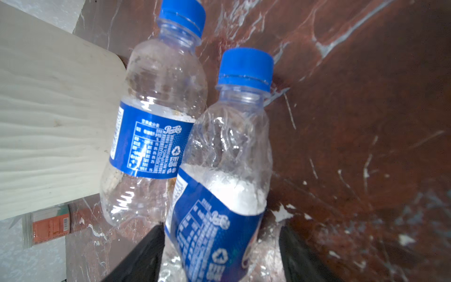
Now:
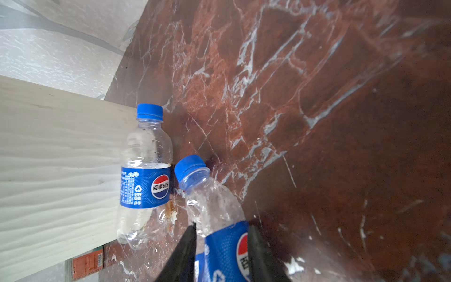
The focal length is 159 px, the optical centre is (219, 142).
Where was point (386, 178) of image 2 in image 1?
[405, 109]
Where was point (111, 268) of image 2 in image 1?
[79, 231]
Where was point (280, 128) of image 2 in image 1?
[284, 61]
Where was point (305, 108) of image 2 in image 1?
[320, 33]
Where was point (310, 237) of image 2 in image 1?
[304, 182]
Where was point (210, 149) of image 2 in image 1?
hidden
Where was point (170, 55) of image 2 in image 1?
out of view
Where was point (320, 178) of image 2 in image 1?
[325, 116]
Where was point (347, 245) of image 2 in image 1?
[346, 187]
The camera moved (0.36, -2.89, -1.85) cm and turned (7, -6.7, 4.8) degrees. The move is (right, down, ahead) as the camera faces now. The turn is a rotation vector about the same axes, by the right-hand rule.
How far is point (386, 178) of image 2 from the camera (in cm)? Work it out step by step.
Same point in image 1: (405, 109)
Lens distortion: small
Without the rotation = (405, 109) rotated by (-7, 6.7, -4.8) degrees = (447, 107)
Parallax in y = 107 - 178 = -71 px
Pixels from centre = 107 - 142 = -35 px
Depth = (focal length * move down - pixels from centre * move ahead) / parallax = (159 * (-2.89) - (-35) * (-1.85)) / (-71) = (-459.51 - 64.75) / (-71) = -524.26 / (-71) = 7.4 cm
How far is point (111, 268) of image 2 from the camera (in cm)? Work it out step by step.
Same point in image 1: (79, 231)
Lens distortion: small, but non-square pixels can throw off triangulation
Depth by eye: about 42.3 cm
